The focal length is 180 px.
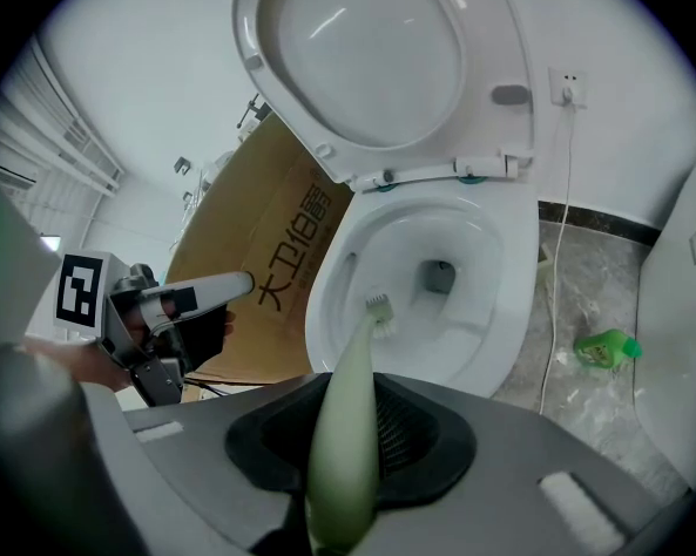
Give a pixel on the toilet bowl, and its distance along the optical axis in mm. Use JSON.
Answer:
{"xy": [515, 303], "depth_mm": 144}

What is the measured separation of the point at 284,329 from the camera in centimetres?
45.3

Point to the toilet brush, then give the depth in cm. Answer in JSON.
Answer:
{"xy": [353, 374], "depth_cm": 9.5}

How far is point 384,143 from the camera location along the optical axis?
242 millimetres

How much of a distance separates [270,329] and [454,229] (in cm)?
47.6

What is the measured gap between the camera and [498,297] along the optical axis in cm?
16.0

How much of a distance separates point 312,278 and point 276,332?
0.574ft

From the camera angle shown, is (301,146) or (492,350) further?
(301,146)

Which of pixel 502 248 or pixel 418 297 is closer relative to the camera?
pixel 502 248

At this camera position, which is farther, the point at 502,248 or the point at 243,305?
the point at 243,305

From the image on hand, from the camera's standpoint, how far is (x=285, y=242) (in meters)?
0.42

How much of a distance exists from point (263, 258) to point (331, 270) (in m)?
0.17

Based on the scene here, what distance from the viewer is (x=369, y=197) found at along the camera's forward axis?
0.37m

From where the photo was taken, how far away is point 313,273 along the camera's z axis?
0.49 metres

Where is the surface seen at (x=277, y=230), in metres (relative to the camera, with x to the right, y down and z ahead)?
(-0.167, -0.113, 0.399)

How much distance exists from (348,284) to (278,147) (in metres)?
0.36

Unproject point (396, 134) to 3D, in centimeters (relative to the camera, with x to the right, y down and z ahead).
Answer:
(7.1, -21.9, 22.3)

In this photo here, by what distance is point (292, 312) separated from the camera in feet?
1.52

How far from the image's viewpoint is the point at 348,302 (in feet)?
1.27
